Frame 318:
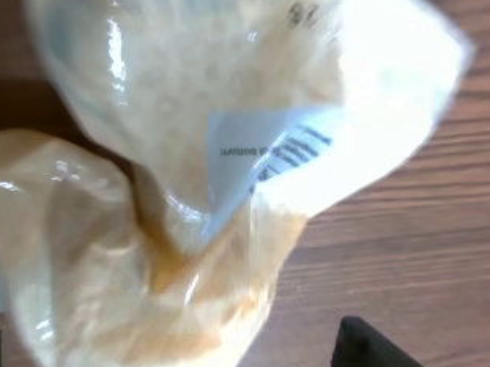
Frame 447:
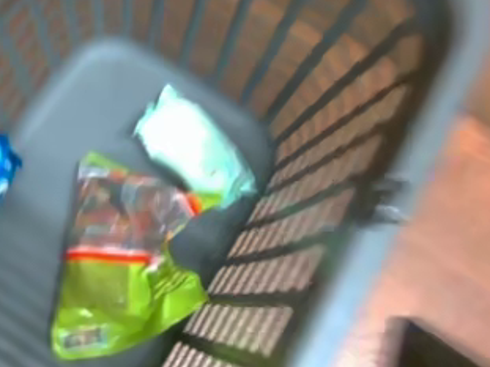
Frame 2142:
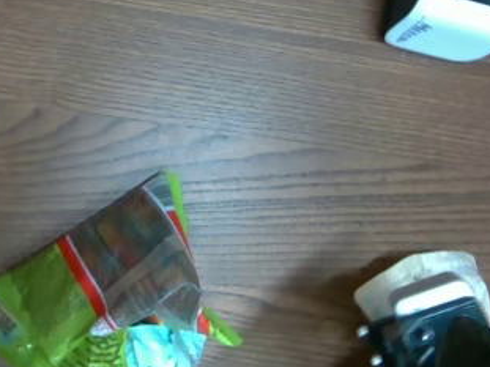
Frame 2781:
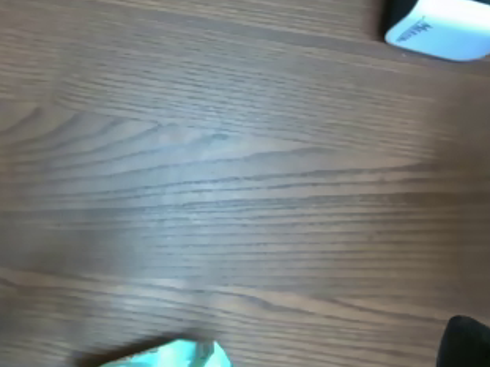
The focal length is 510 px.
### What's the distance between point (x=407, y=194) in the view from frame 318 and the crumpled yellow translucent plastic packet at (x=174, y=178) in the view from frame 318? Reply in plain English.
4.9 inches or so.

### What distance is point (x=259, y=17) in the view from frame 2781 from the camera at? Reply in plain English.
Maybe 16.6 inches.

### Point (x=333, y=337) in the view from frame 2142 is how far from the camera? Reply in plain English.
Looks like 17.1 inches.

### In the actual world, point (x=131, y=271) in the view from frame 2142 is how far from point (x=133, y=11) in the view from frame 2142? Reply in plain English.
approx 8.0 inches

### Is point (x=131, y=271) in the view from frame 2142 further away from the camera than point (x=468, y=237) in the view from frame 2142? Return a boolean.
False

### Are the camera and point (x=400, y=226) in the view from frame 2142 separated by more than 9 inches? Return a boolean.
True

